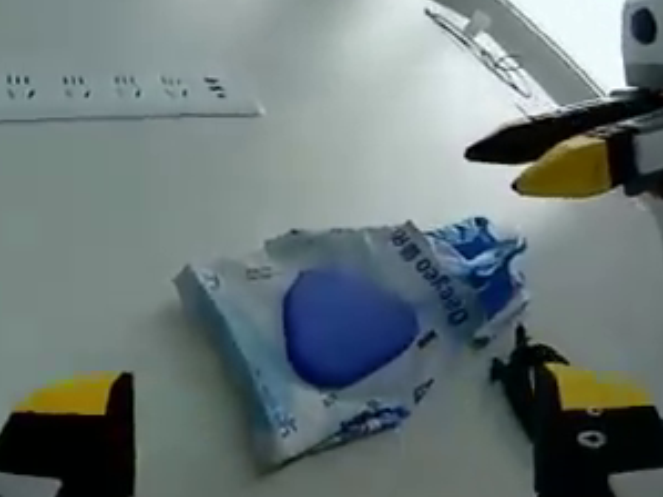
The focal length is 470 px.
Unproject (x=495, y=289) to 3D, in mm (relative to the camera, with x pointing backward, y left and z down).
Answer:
(-407, -149, 41)

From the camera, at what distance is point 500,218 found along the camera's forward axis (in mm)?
551

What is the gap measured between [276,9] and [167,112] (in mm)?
326

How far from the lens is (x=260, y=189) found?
332 mm

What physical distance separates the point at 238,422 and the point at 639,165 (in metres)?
0.232

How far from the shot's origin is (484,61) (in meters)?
1.217

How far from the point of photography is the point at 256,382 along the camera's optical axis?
209 millimetres

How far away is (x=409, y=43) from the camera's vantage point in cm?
83.9

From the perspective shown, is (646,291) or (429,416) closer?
(429,416)

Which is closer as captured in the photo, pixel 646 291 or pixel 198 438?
pixel 198 438

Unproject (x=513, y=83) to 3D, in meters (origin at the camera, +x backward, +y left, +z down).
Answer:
(-1.270, -0.555, -0.485)

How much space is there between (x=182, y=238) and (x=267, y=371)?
9.6cm

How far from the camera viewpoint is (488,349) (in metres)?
0.372

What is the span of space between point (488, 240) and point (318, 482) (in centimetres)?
31.4

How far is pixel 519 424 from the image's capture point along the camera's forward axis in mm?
332

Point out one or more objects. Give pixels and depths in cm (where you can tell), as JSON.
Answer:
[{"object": "white power strip", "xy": [78, 92], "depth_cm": 27.4}, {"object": "crumpled clear-and-blue plastic packet", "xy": [358, 331]}]

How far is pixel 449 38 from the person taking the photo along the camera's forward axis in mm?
1122
